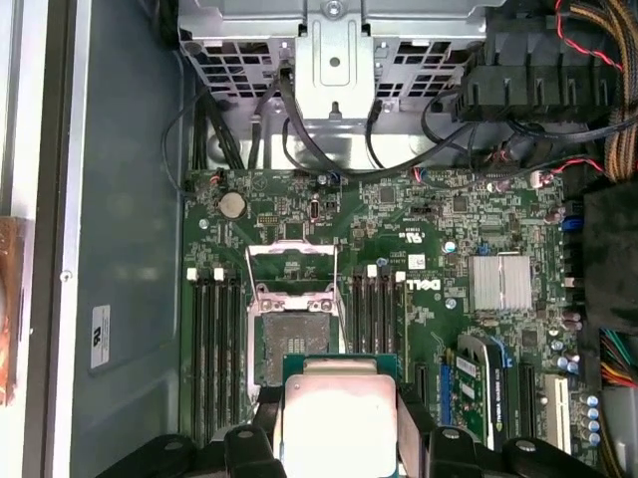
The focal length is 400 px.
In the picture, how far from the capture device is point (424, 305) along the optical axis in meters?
0.309

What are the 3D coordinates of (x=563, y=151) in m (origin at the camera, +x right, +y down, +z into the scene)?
(0.193, -0.071, 0.306)

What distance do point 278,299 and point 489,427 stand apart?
0.165 metres

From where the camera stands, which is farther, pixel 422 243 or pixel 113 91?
pixel 422 243

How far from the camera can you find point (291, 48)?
255 millimetres

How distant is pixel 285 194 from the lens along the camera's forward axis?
1.042 ft

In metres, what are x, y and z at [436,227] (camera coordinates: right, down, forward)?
(0.095, -0.012, 0.314)

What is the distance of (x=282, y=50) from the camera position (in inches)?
10.14

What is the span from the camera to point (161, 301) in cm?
28.0

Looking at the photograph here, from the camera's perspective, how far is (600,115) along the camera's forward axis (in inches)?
10.26

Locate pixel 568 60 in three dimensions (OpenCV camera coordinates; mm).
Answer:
(160, -116, 248)

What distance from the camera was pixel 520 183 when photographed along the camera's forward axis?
317 mm

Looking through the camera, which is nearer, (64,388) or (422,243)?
(64,388)

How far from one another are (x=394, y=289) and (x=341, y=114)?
0.138 metres

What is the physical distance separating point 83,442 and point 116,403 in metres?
0.031

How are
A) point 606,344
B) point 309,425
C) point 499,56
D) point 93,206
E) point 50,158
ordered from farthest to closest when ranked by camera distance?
point 606,344 → point 499,56 → point 93,206 → point 50,158 → point 309,425

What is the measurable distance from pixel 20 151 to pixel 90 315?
24.3 centimetres

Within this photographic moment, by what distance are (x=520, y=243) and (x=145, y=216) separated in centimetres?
27.9

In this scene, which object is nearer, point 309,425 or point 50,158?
point 309,425

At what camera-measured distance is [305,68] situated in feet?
0.791

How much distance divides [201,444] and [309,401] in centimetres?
20.2

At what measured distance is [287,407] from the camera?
14.1 cm

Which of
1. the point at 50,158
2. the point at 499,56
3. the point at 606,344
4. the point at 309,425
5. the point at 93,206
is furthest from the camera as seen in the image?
the point at 606,344
